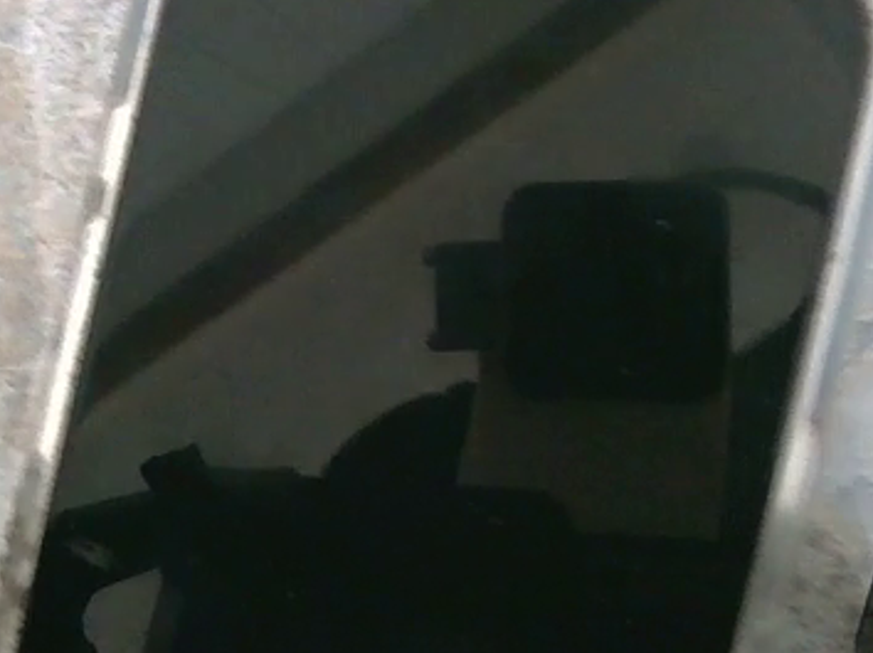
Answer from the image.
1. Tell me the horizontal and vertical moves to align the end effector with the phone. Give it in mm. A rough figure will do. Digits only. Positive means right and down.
[+7, -42]
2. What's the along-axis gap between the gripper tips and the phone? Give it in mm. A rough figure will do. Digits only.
18
